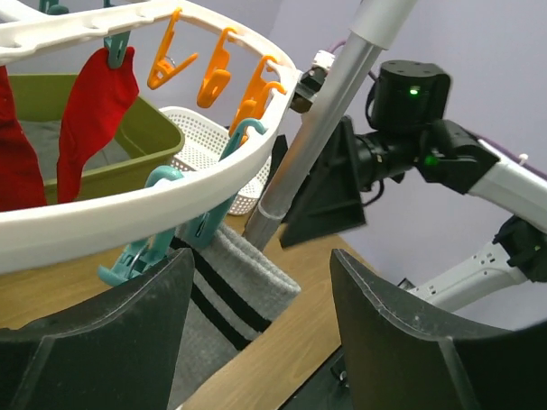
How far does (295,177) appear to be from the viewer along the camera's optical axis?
0.246 meters

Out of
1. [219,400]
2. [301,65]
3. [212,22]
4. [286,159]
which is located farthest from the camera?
[301,65]

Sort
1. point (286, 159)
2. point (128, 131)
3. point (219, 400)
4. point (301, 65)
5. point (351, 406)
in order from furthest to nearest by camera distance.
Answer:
1. point (301, 65)
2. point (128, 131)
3. point (219, 400)
4. point (286, 159)
5. point (351, 406)

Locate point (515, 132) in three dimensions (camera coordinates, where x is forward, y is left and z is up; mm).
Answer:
(749, -520, 155)

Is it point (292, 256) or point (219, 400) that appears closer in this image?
point (219, 400)

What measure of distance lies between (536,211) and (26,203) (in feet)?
2.186

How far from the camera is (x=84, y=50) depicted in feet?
2.358

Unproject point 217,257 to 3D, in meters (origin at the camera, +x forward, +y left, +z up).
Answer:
(0.208, 0.033, -0.031)

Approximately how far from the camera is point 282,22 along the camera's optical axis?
3.325ft

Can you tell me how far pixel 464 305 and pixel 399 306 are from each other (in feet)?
1.911

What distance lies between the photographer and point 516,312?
0.811 meters

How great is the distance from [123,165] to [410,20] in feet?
2.330

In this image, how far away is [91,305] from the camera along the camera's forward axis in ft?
0.279

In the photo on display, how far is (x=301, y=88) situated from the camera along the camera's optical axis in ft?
1.173

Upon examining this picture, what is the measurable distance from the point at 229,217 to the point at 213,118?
44.2 centimetres

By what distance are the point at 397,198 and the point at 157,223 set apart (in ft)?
2.818

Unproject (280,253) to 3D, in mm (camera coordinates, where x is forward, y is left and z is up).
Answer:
(827, -16, -114)

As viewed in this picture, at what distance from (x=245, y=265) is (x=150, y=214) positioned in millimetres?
90

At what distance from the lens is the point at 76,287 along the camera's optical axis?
0.555 meters

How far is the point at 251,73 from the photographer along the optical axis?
1.113 m

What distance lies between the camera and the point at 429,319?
7.3cm

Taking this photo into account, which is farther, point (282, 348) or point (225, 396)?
point (282, 348)

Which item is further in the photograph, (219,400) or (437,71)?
(219,400)
